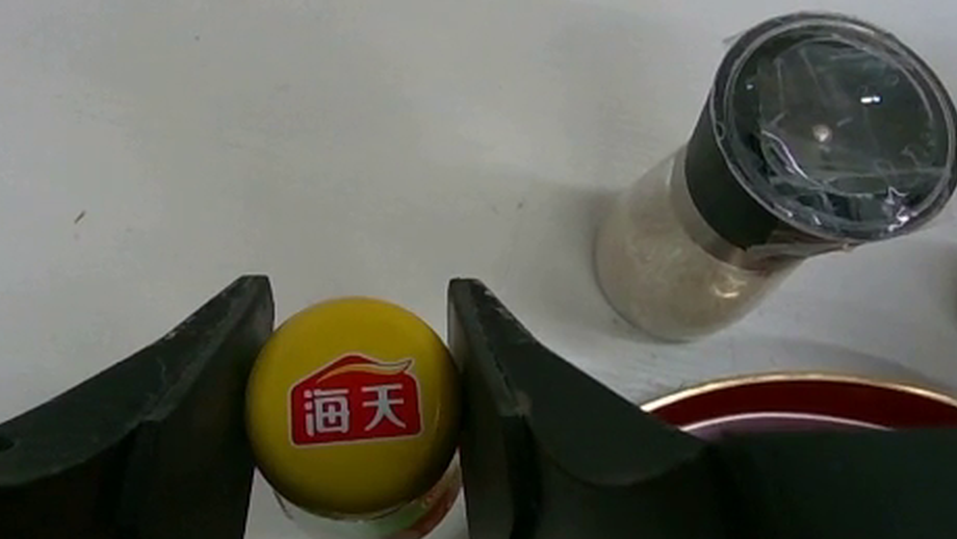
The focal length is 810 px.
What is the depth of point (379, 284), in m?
0.321
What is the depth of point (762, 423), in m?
0.288
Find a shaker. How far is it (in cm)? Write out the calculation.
Position in the image: (822, 148)
Edge pixels: (716, 75), (808, 257)
Apparent size = sqrt((808 - 716)**2 + (257 - 75)**2) = 204 px
Real size ~ 5.3 cm
Depth = focal length * real size / apparent size = 810 * 5.3 / 204 = 21.0 cm
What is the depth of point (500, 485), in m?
0.078
